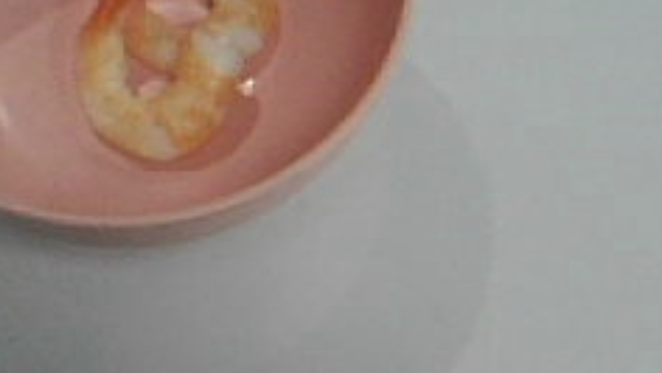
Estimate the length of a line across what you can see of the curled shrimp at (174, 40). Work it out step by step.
True span ≈ 4.8 cm
Edges: (83, 37), (266, 45)
Apparent span = √((266 - 83)² + (45 - 37)²) = 183 px
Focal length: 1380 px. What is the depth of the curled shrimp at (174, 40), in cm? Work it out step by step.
Depth = focal length · true span / apparent span = 1380 · 4.8 / 183 = 36.2 cm
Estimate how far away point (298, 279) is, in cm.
35.6
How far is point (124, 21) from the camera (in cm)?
36.1
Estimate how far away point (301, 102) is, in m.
0.353
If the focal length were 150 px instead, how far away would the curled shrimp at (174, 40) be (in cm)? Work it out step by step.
Depth = focal length · true span / apparent span = 150 · 4.8 / 183 = 3.9 cm
